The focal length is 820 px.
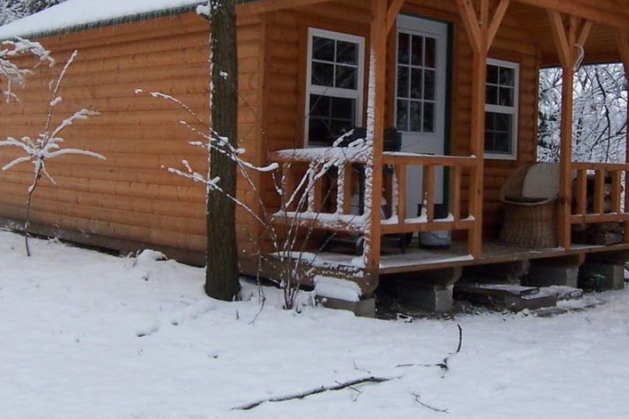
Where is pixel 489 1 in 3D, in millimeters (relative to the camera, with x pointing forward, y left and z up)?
(7409, -1641, 1946)

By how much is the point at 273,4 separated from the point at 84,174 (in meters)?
4.35

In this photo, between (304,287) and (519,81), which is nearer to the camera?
(304,287)

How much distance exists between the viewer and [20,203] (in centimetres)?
1152

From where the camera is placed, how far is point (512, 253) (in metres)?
7.82

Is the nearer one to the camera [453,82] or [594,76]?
[453,82]

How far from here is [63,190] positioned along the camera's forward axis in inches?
421

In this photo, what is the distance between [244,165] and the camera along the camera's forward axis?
23.1 ft

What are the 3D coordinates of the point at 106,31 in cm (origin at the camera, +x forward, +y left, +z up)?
(941, 239, 205)

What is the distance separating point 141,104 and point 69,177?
1.97m

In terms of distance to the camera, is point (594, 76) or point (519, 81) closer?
point (519, 81)

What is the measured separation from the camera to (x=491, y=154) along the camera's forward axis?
9842 millimetres

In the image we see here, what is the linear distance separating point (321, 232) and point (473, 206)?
152 cm

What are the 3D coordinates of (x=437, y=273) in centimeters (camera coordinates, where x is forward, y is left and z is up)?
(723, -109, -56)

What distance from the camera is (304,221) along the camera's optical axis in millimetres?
7106

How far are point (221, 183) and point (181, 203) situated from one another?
1887mm

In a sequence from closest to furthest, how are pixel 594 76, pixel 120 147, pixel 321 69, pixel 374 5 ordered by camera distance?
pixel 374 5 → pixel 321 69 → pixel 120 147 → pixel 594 76

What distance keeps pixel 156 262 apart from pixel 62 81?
136 inches

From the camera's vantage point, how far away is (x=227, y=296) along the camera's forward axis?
697cm

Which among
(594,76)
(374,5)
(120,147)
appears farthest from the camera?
(594,76)

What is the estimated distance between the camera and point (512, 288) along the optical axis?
24.9 feet

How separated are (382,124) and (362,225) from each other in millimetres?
864

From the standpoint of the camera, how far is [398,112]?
8.52 meters
